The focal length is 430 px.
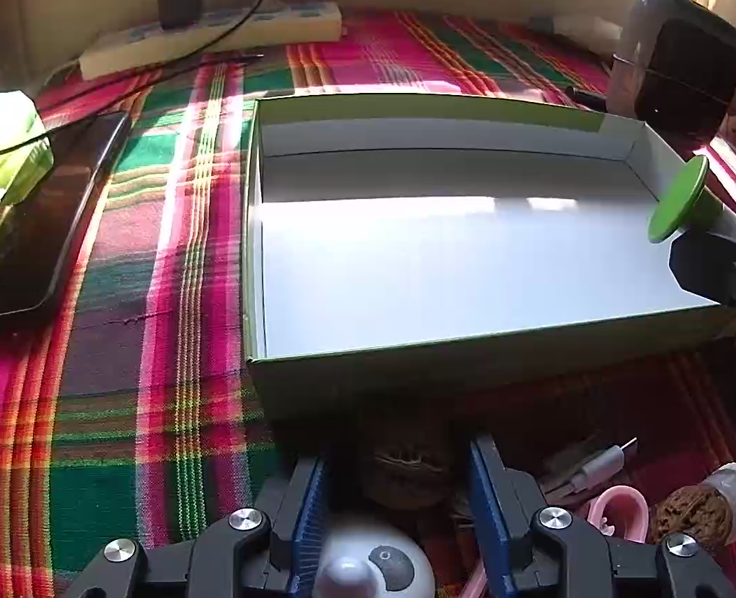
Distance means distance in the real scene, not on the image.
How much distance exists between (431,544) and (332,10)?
16.91 inches

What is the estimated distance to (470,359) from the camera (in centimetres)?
12.0

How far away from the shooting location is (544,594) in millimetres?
59

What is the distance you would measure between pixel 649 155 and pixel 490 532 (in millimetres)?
260

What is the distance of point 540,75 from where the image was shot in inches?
13.79

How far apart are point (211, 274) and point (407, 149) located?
0.410 feet

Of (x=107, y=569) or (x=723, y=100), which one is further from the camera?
(x=723, y=100)

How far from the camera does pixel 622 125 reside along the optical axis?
0.742ft

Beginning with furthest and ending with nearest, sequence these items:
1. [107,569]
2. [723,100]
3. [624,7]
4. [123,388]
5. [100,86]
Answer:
[624,7], [100,86], [723,100], [123,388], [107,569]

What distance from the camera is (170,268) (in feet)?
0.552

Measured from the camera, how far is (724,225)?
0.092m

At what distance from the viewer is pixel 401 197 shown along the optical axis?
19.9 centimetres

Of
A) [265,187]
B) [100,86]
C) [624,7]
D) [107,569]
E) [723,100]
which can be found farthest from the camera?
[624,7]

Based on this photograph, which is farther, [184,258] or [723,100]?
[723,100]

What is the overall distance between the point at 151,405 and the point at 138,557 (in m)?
0.075

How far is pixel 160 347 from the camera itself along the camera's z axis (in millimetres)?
145

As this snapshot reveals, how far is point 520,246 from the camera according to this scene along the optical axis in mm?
186

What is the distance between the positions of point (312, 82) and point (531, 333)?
251 millimetres

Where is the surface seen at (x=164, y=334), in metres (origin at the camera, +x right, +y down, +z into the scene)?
(-0.076, 0.012, 0.148)

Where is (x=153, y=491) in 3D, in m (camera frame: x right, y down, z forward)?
(-0.069, 0.059, 0.113)

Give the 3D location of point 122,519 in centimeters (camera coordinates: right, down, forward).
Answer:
(-7.9, 6.7, 10.6)

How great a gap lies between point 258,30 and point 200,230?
0.840 ft
